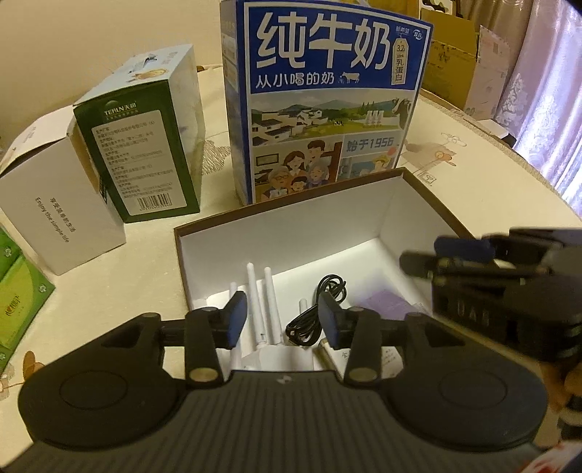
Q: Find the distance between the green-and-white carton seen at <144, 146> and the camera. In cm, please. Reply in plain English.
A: That's 28.4 centimeters.
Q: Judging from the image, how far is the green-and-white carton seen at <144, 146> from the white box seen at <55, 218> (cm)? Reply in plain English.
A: Roughly 15.0 centimeters in a straight line.
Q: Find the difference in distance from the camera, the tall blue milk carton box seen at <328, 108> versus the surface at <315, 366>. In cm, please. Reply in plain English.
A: About 4.1 centimeters.
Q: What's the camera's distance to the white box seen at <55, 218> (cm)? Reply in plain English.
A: Maybe 24.7 centimeters.
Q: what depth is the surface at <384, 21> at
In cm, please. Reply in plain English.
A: About 19.8 centimeters from the camera.
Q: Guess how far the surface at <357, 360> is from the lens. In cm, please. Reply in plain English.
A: About 6.7 centimeters from the camera.
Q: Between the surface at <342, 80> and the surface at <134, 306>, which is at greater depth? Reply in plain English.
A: I think the surface at <134, 306>.
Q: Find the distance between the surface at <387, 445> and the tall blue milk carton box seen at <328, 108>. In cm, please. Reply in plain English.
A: Roughly 28.3 centimeters in a straight line.
